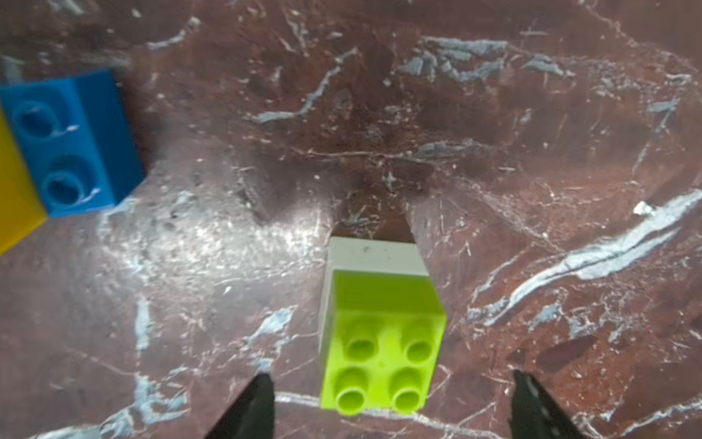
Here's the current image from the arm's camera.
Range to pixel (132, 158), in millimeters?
121 mm
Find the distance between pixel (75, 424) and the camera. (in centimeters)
16.6 cm
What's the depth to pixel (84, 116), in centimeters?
10.1 cm
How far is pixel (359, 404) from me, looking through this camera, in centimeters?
11.7 cm
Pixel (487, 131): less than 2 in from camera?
no
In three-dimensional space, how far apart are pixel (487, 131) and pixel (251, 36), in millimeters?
81 mm
